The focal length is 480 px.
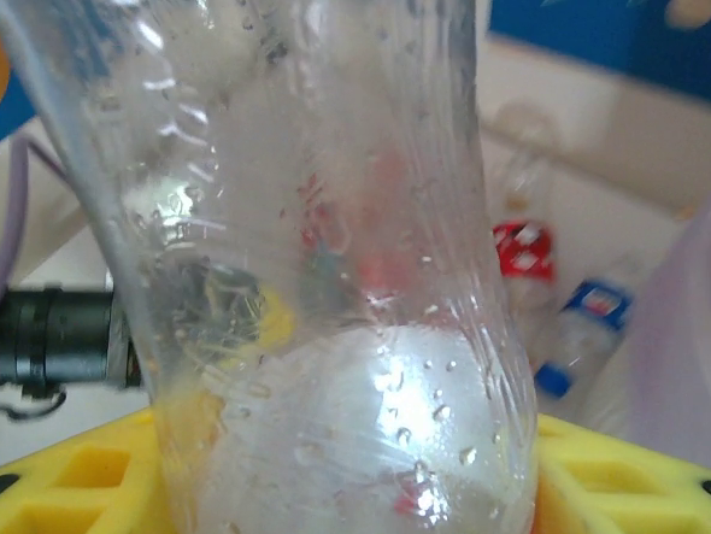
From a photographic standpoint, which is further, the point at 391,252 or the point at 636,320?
the point at 636,320

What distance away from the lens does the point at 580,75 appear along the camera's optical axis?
0.50 metres

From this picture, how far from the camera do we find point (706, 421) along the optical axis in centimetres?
17.0

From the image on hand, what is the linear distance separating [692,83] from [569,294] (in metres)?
0.23

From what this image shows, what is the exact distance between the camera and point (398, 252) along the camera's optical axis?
6.7 cm

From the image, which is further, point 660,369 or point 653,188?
point 653,188

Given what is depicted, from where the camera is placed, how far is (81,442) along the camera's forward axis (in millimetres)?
73

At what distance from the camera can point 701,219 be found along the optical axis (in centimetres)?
20.1

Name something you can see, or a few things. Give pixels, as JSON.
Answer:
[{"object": "clear bottle", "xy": [330, 270]}]

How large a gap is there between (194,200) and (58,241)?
709 millimetres

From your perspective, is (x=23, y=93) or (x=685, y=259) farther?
(x=23, y=93)

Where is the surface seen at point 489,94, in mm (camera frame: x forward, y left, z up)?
(602, -173, 221)

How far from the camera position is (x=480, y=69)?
1.914 feet

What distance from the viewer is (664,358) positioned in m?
0.20

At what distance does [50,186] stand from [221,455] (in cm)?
73.0

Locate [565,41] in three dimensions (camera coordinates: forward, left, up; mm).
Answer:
(485, -219, 234)

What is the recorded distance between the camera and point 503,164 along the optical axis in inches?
23.86

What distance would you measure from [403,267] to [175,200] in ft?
0.11
